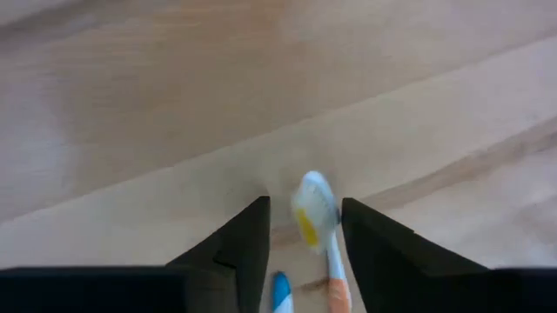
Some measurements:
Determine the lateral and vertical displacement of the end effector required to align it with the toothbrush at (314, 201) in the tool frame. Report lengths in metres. right by 0.003 m; up by 0.002 m
